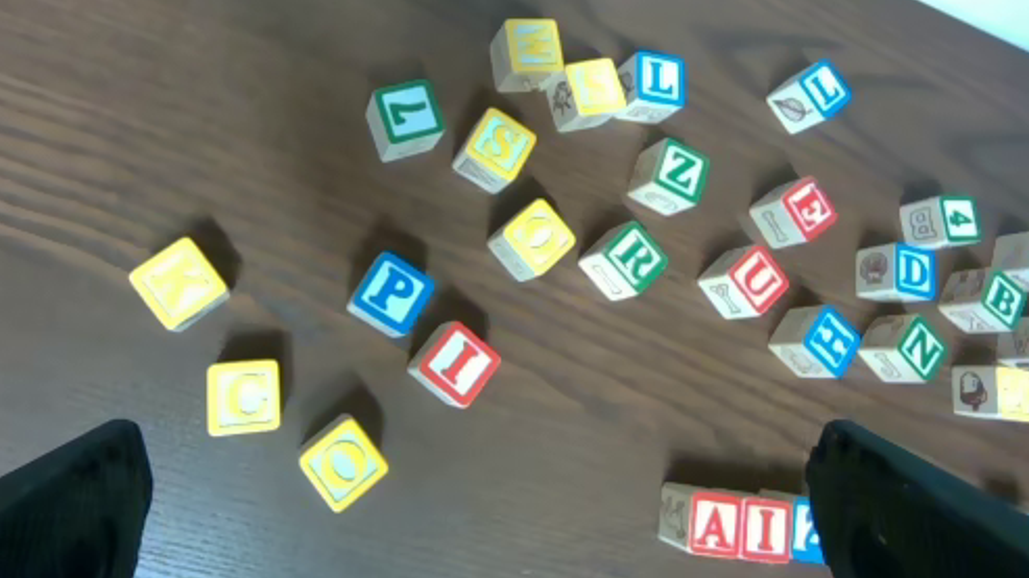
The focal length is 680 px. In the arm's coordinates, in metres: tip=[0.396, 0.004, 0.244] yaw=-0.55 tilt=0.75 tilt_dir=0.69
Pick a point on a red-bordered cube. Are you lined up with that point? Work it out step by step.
Red-bordered cube: at (456, 364)
Going straight down, the gripper lands at: (320, 408)
Gap right in the image ≈ 0.059 m
Gap up in the image ≈ 0.022 m
Image right, in the arm's axes = (cos(yaw), sin(yaw)) = (cos(-0.55), sin(-0.55)) = (0.853, -0.523)
Image up, in the arm's axes = (-sin(yaw), cos(yaw)) = (0.523, 0.853)
Move = gap right × image right + gap up × image up = 0.059 × (0.853, -0.523) + 0.022 × (0.523, 0.853) = (0.062, -0.012) m
Target = tip + move = (0.396, 0.004) + (0.062, -0.012) = (0.458, -0.008) m
Length of the move = √(0.062² + (-0.012)²) = 0.063 m
Lined up (within 0.02 m)? 0.063 ≥ 0.02, so no
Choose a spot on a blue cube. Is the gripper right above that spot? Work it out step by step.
Blue cube: at (391, 297)
Going straight down, the gripper lands at: (320, 408)
Gap right in the image ≈ 0.027 m
Gap up in the image ≈ 0.052 m
Image right, in the arm's axes = (cos(yaw), sin(yaw)) = (cos(-0.55), sin(-0.55)) = (0.853, -0.523)
Image up, in the arm's axes = (-sin(yaw), cos(yaw)) = (0.523, 0.853)
Move = gap right × image right + gap up × image up = 0.027 × (0.853, -0.523) + 0.052 × (0.523, 0.853) = (0.050, 0.030) m
Target = tip + move = (0.396, 0.004) + (0.050, 0.030) = (0.446, 0.034) m
Length of the move = √(0.050² + 0.030²) = 0.058 m
Lined up (within 0.02 m)? 0.058 ≥ 0.02, so no
